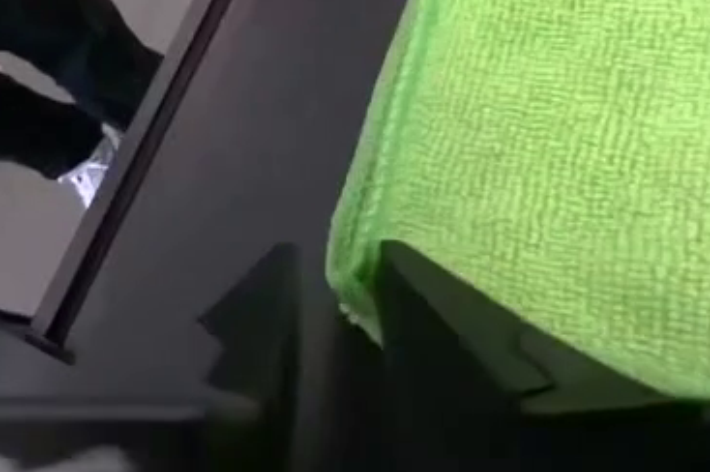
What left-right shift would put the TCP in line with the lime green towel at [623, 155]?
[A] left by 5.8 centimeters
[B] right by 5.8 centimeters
[B]
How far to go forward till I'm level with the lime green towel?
2.0 centimeters
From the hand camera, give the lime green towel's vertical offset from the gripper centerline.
up by 1.3 centimeters
